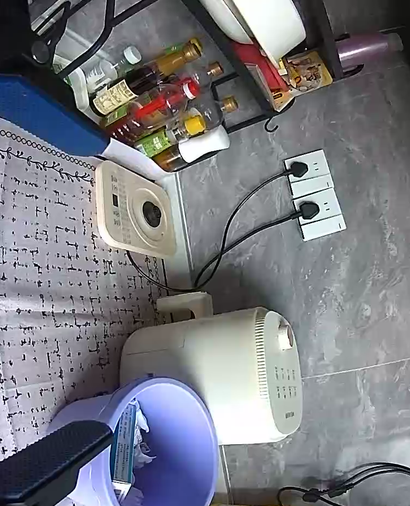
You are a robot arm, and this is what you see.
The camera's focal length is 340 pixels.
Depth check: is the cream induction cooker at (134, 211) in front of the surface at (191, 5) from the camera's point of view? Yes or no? No
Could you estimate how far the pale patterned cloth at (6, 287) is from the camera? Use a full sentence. The z-distance from the camera to the pale patterned cloth at (6, 287) is 383 millimetres.
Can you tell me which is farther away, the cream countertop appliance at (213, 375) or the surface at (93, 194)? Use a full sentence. Out of the cream countertop appliance at (213, 375) and the surface at (93, 194), the one further from the camera is the surface at (93, 194).
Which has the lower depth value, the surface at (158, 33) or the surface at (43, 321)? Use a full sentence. Looking at the surface at (158, 33) and the surface at (43, 321), the camera sits closer to the surface at (43, 321).
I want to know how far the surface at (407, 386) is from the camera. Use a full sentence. The surface at (407, 386) is at a depth of 497 millimetres.
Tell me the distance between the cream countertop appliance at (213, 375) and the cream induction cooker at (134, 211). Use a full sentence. A straight line from the cream countertop appliance at (213, 375) to the cream induction cooker at (134, 211) would be 359 millimetres long.
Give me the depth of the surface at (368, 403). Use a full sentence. The surface at (368, 403) lies at roughly 526 millimetres from the camera.
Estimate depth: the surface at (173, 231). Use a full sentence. The surface at (173, 231) sits 755 millimetres from the camera.
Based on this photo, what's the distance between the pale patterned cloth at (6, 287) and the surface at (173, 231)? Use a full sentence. Taking depth into account, the pale patterned cloth at (6, 287) and the surface at (173, 231) are 426 millimetres apart.
